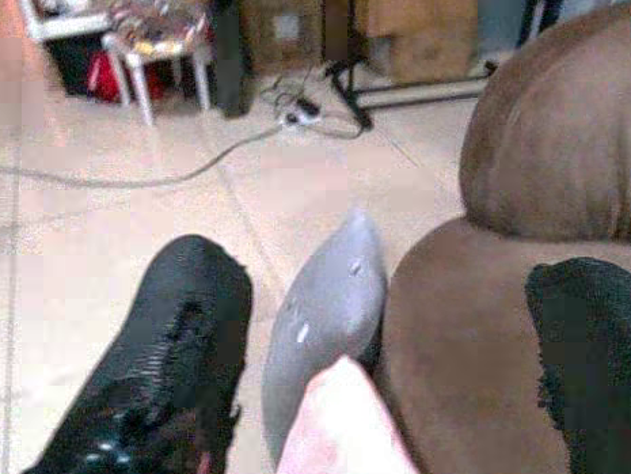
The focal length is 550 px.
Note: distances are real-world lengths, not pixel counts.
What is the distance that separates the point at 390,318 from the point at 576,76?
1.293 ft

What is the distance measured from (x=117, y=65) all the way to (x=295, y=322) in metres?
1.443

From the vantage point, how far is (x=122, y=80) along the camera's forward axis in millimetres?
1903

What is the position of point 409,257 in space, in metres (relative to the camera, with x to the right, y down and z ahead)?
(0.138, 0.030, 0.803)

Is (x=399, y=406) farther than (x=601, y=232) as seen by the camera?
No

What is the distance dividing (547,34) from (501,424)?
0.519m

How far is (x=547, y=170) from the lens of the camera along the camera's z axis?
72.7 cm

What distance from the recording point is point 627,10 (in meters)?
0.704

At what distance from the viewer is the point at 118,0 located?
1.685m

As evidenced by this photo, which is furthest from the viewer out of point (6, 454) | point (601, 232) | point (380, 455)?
point (6, 454)

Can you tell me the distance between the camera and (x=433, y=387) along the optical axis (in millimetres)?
607

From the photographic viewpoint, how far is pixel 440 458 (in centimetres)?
55.3

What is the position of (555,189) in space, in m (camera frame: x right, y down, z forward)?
(0.330, -0.065, 0.739)

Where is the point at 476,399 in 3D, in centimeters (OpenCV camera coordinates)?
(17.2, 17.3, 58.0)

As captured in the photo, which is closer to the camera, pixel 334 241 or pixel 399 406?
pixel 399 406

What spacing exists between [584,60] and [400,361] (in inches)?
17.73

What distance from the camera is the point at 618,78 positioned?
0.688 m

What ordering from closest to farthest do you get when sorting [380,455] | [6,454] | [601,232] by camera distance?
[380,455], [601,232], [6,454]

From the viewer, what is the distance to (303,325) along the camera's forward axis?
2.447 feet

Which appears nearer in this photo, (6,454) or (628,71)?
(628,71)

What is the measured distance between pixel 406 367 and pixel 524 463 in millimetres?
166

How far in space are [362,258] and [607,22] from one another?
1.485 ft

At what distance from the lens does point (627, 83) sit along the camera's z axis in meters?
0.688
